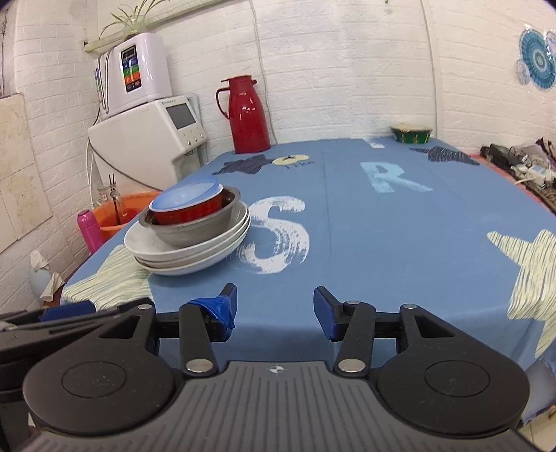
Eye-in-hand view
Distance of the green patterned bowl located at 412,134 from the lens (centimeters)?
75.1 cm
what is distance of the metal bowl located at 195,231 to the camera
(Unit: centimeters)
29.6 cm
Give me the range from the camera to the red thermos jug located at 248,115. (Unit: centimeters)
86.6 cm
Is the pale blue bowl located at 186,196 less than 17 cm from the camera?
no
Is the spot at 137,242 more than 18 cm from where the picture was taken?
yes
